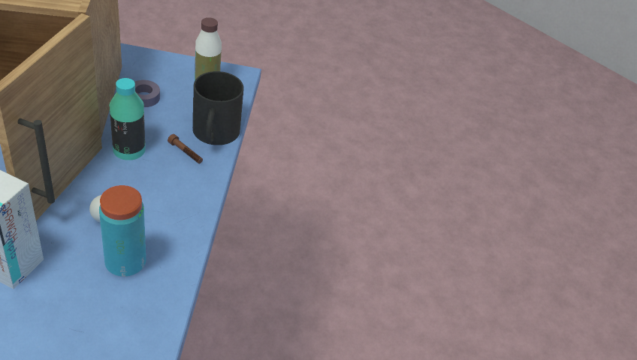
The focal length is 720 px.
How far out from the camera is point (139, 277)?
108.2 centimetres

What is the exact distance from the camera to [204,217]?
3.885ft

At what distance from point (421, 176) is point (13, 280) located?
6.112 ft

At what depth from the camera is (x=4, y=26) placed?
136.0cm

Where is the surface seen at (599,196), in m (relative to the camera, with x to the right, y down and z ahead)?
(1.079, 0.062, 2.756)

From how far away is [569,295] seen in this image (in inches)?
93.77

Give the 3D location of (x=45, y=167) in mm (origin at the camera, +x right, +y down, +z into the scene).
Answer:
(-391, -18, 1030)

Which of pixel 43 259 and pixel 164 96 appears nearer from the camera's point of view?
pixel 43 259

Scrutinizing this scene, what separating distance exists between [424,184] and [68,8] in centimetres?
178.4

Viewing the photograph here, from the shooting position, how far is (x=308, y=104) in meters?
2.898

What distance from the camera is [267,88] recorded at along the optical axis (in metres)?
2.932

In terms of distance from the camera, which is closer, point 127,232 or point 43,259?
point 127,232

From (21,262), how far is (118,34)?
518mm

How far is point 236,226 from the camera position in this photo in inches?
94.03

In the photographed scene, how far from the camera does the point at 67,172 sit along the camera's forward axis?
1.170m

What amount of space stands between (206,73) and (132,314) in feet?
1.534

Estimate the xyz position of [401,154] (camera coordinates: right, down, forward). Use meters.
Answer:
(0.319, -0.097, 2.762)

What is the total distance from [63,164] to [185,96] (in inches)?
12.60

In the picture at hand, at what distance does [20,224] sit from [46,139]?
150 mm

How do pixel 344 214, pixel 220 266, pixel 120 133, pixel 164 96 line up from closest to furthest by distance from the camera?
pixel 120 133 → pixel 164 96 → pixel 220 266 → pixel 344 214

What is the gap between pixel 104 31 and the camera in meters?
1.229

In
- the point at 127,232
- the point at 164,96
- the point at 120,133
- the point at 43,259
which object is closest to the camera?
the point at 127,232

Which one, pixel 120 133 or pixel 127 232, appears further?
pixel 120 133
